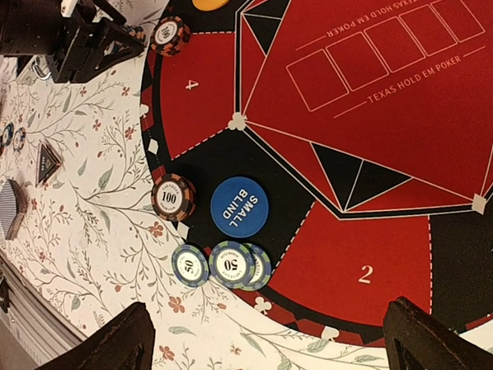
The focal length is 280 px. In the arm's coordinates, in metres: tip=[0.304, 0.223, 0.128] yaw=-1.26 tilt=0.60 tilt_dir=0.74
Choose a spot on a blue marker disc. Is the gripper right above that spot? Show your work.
Blue marker disc: at (239, 202)
Going straight down, the gripper lands at: (310, 257)
Offset right in the picture ~ -0.053 m
Offset up in the picture ~ 0.044 m
Picture right, in the arm's axes = (cos(yaw), sin(yaw)) = (cos(-1.26), sin(-1.26)) = (0.306, -0.952)
Picture up, in the arm's axes = (-sin(yaw), cos(yaw)) = (0.952, 0.306)
Move = offset right * picture right + offset up * picture up = -0.053 * (0.306, -0.952) + 0.044 * (0.952, 0.306) = (0.026, 0.064) m
Goal = tip + move = (0.304, 0.223) + (0.026, 0.064) = (0.330, 0.287) m
Length of the move = sqrt(0.026**2 + 0.064**2) = 0.069 m
Lined up (within 0.02 m)? 0.069 >= 0.02, so no
